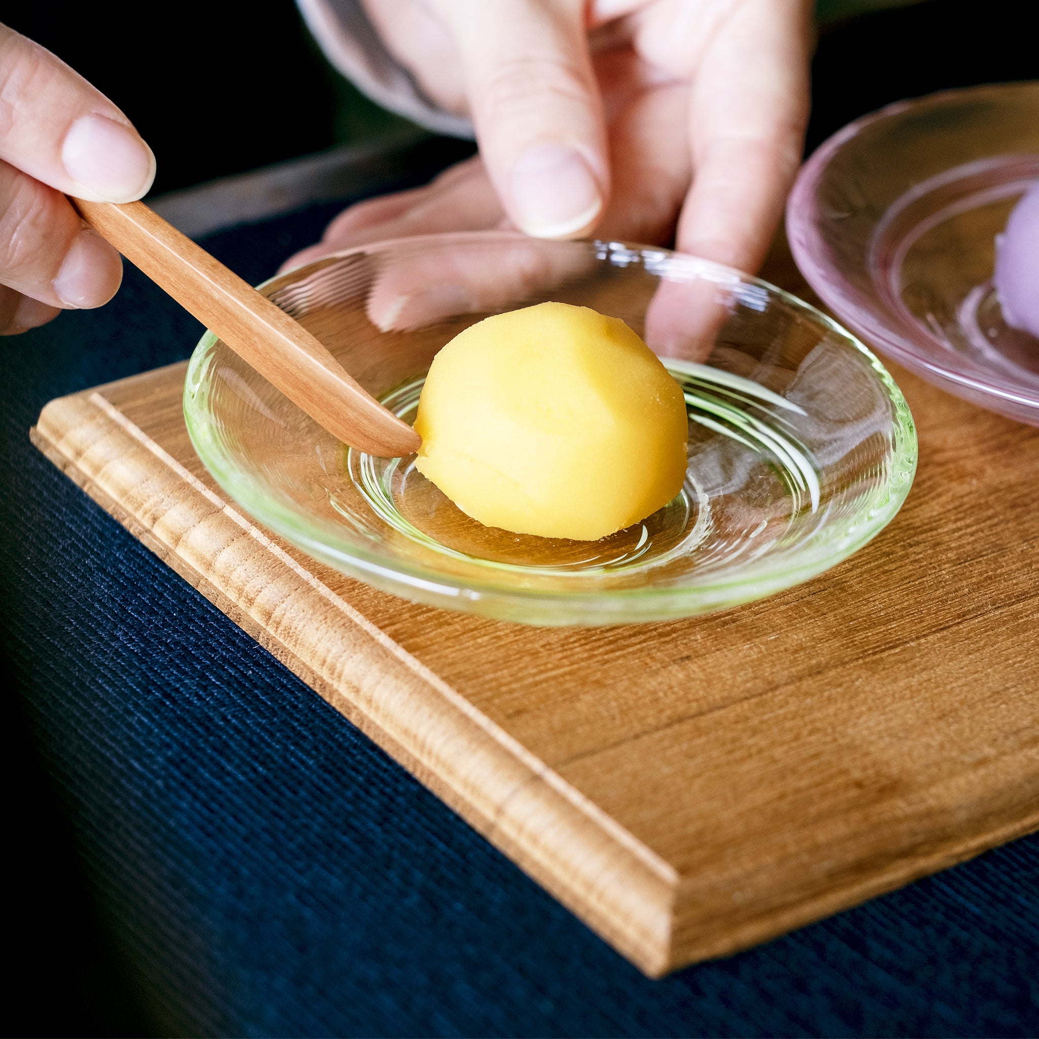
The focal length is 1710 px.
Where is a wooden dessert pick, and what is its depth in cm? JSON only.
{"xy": [251, 326], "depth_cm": 27.6}
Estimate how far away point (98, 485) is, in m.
0.300
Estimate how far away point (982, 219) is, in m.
0.385
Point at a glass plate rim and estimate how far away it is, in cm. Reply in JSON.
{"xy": [573, 600], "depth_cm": 23.7}
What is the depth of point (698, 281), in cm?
32.3
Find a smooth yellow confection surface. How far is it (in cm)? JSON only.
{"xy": [552, 424], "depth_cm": 27.3}
